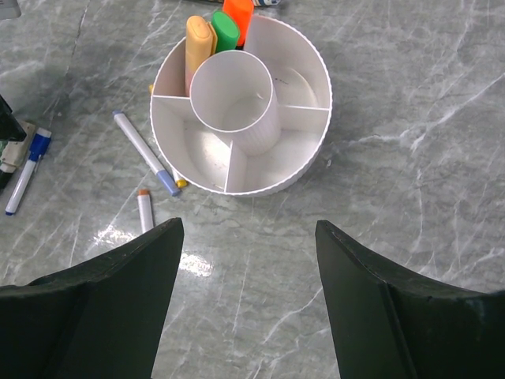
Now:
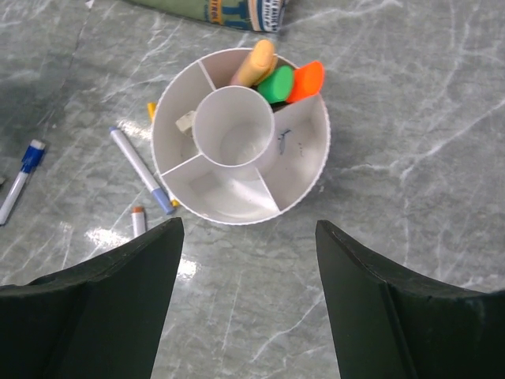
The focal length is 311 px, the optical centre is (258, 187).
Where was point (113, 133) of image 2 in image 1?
[116, 116]
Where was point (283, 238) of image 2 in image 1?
[291, 215]
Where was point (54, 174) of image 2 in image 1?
[60, 162]
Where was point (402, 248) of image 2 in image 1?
[416, 221]
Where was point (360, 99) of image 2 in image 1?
[365, 68]
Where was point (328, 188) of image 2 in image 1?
[336, 162]
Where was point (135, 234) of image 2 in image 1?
[141, 217]
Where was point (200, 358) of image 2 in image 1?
[210, 341]
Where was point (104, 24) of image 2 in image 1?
[104, 11]
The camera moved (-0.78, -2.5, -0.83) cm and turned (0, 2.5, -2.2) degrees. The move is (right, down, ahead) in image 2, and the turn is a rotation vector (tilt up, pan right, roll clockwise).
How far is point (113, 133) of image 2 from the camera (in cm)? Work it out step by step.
Same point in image 1: (116, 116)
Lens distortion: small
Corrected for the turn = (116, 116) rotated by (0, -2.5, 2.2) degrees = (102, 109)
Parallax in y = 109 - 133 = -24 px
Pixels from centre = 109 - 187 = -78 px
Depth = (focal length * move down - pixels from centre * move ahead) / parallax = (311 * (-2.5) - (-78) * (-0.83)) / (-24) = (-777.5 - 64.74) / (-24) = -842.24 / (-24) = 35.1 cm
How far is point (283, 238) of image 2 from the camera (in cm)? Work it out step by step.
Same point in image 1: (291, 215)
Lens distortion: small
Corrected for the turn = (291, 215) rotated by (0, -2.5, 2.2) degrees = (276, 216)
Parallax in y = 216 - 238 = -22 px
Pixels from centre = 216 - 187 = 29 px
Depth = (focal length * move down - pixels from centre * move ahead) / parallax = (311 * (-2.5) - 29 * (-0.83)) / (-22) = (-777.5 - (-24.07)) / (-22) = -753.43 / (-22) = 34.2 cm
